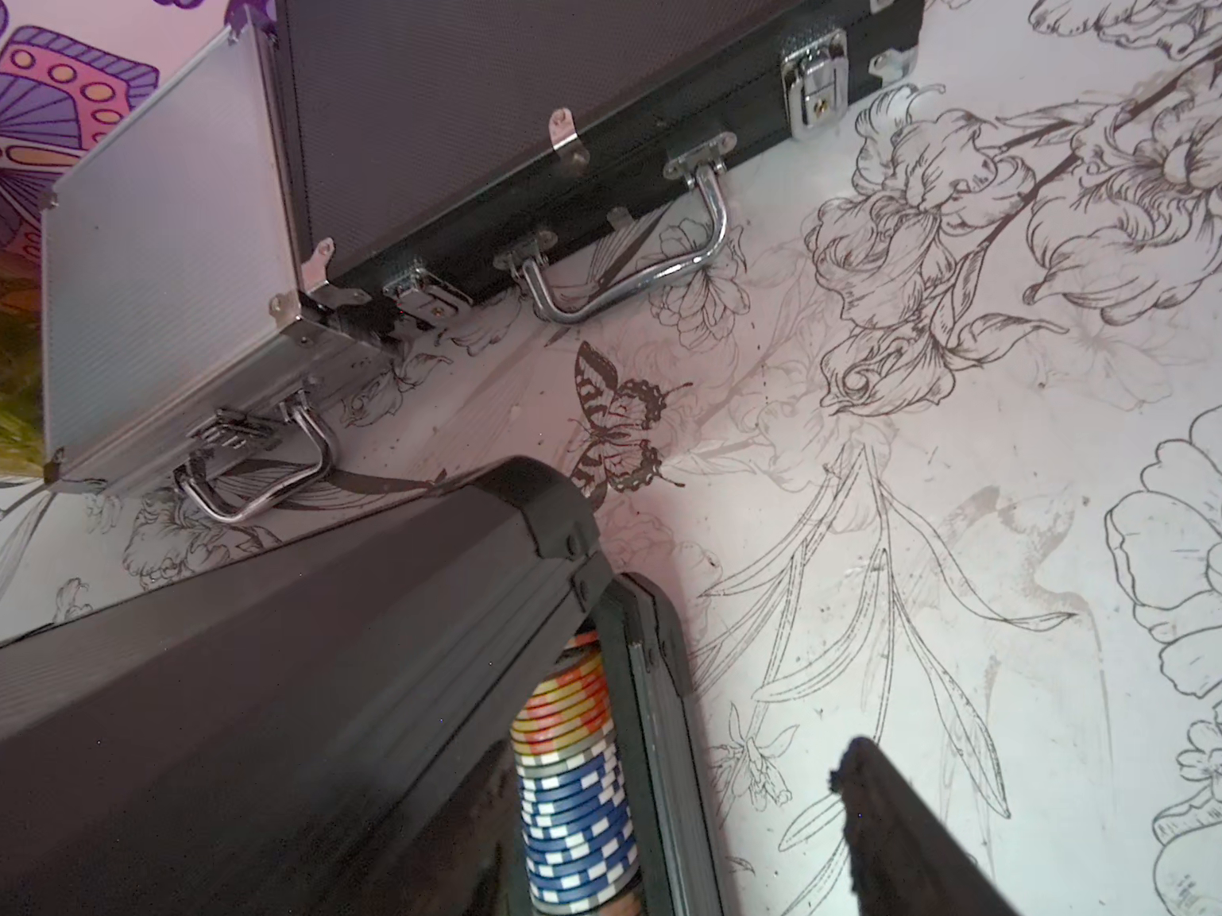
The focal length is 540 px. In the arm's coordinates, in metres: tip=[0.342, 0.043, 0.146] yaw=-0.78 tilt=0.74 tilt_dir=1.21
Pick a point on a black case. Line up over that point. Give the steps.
Black case: at (424, 90)
Spot straight below the gripper: (795, 666)
Gap right in the picture ≈ -0.156 m
Gap up in the picture ≈ 0.243 m
Picture right, in the arm's axes = (cos(yaw), sin(yaw)) = (cos(-0.78), sin(-0.78)) = (0.711, -0.703)
Picture up, in the arm's axes = (-sin(yaw), cos(yaw)) = (0.703, 0.711)
Move = gap right × picture right + gap up × picture up = -0.156 × (0.711, -0.703) + 0.243 × (0.703, 0.711) = (0.060, 0.282) m
Goal = tip + move = (0.342, 0.043) + (0.060, 0.282) = (0.402, 0.325) m
Length of the move = √(0.060² + 0.282²) = 0.288 m
Already lined up (within 0.02 m)? 0.288 ≥ 0.02, so no
